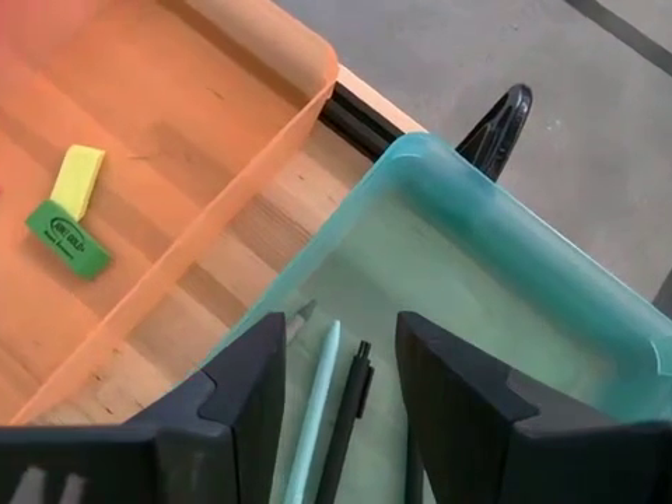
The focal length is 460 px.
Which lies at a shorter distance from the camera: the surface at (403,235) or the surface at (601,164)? The surface at (403,235).
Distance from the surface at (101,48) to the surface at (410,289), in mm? 259mm.
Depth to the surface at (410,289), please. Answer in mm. 287mm.
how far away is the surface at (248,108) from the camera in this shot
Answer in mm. 297mm.
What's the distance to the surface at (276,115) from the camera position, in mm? 298mm.
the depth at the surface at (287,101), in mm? 300mm.
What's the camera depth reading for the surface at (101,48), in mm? 293mm.
